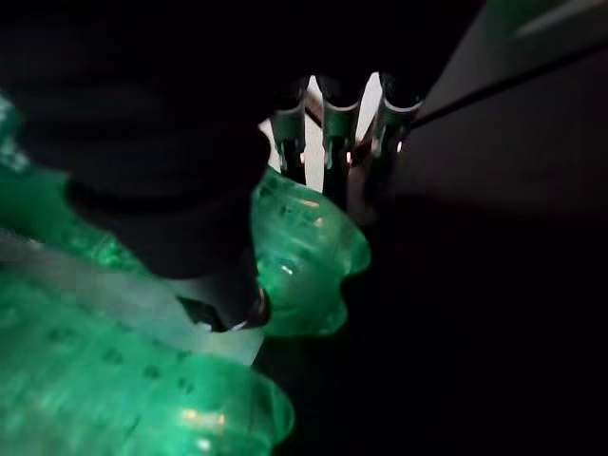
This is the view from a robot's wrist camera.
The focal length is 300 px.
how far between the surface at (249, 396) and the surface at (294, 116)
Approx. 4.4 inches
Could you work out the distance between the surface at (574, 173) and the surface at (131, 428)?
Approx. 6.4 inches
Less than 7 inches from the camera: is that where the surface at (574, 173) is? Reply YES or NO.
YES
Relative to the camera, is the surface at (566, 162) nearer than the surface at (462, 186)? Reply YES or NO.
YES
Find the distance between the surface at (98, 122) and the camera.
Approx. 1.7 inches
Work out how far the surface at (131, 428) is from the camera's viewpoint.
Approx. 3.9 inches
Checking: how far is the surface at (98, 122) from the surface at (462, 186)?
Approx. 4.9 inches
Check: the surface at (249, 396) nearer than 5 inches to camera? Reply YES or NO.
YES
